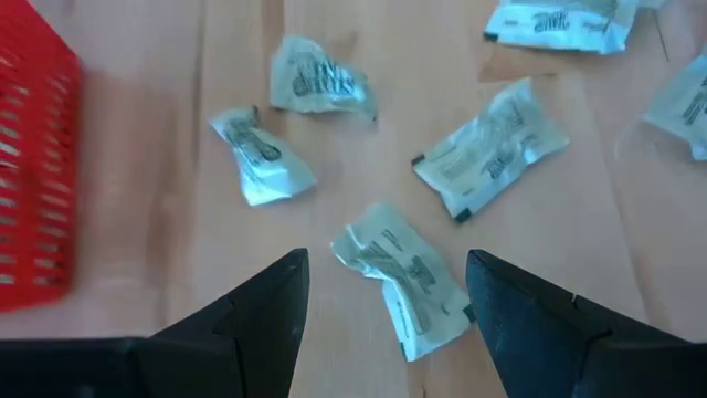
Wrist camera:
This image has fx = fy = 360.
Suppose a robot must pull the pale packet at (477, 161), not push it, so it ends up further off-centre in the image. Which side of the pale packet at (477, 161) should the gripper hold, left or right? Right
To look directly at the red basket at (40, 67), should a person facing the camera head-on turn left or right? Right
